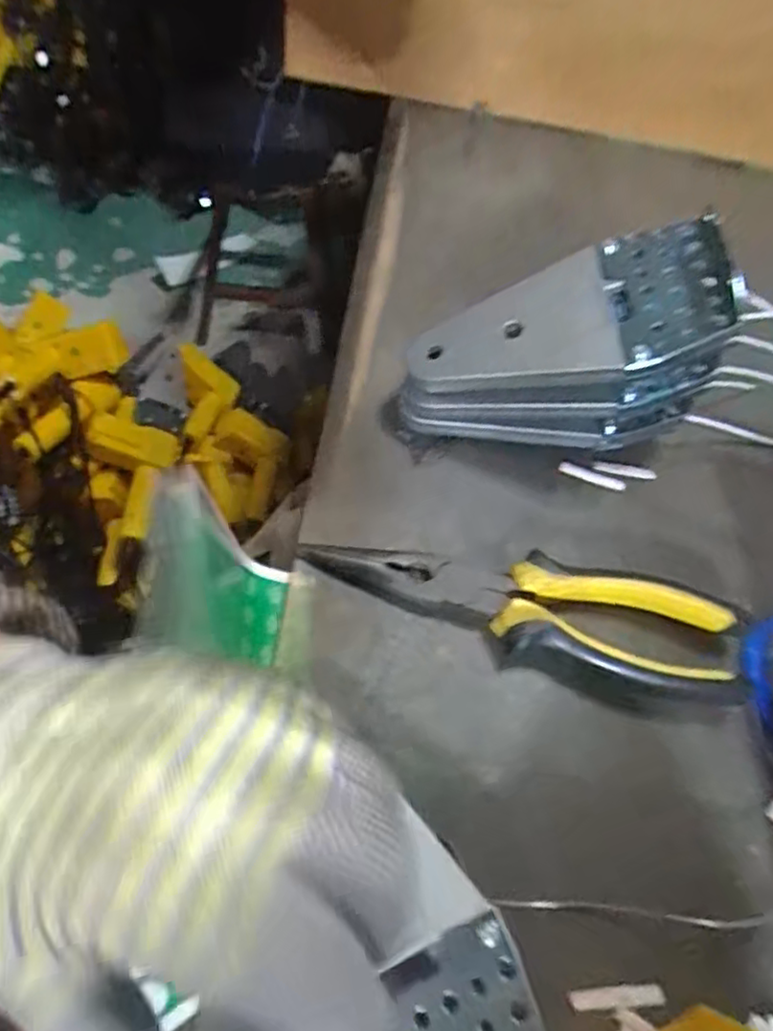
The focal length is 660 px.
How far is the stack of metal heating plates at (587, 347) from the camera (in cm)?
29.6
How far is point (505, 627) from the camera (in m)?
0.264
